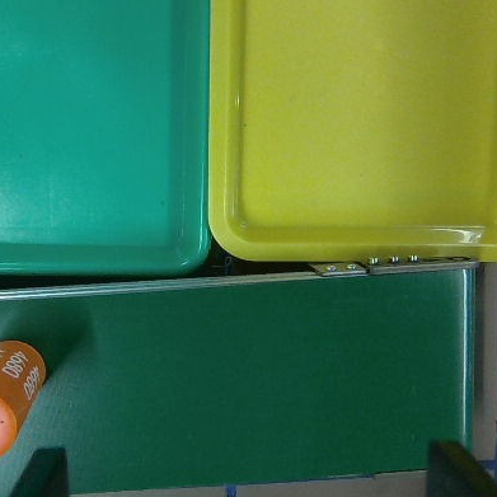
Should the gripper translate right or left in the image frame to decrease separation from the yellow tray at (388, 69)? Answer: Right
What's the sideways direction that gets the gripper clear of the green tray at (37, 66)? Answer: Right
